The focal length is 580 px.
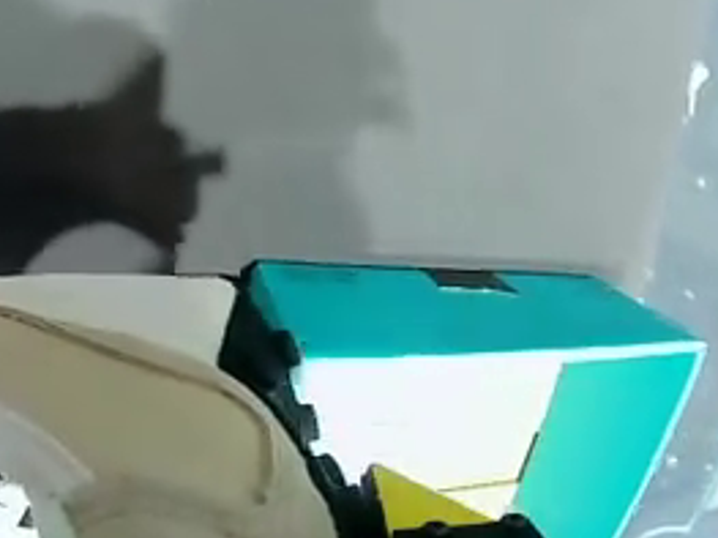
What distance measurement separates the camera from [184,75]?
0.33 m

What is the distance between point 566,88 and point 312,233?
0.23 meters

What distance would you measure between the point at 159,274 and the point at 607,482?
389 millimetres

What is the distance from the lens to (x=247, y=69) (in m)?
0.34

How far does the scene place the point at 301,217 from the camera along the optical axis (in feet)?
1.27

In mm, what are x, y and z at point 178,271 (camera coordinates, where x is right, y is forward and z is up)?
(-120, 375, -2)

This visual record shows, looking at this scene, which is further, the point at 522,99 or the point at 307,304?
the point at 522,99

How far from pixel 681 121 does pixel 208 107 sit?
41.1 centimetres

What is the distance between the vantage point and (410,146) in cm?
39.4

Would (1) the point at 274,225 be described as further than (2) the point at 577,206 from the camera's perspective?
No

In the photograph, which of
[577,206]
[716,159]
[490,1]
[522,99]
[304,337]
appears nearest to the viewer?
[304,337]

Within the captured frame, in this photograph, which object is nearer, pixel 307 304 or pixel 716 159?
pixel 307 304

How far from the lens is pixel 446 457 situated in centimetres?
49.8

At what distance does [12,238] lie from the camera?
33.1 cm

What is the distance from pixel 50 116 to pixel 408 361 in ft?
0.85

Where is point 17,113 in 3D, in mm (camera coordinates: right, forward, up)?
(-210, 306, 97)

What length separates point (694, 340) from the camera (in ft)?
1.17

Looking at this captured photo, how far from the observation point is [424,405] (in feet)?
1.54

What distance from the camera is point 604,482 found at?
0.44 m

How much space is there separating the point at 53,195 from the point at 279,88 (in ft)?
0.53

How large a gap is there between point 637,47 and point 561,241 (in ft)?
0.59

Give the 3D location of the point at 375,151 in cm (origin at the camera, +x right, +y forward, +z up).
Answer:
(1.1, 38.7, 7.9)

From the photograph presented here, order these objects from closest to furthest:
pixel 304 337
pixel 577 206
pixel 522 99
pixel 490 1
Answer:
pixel 304 337
pixel 490 1
pixel 522 99
pixel 577 206
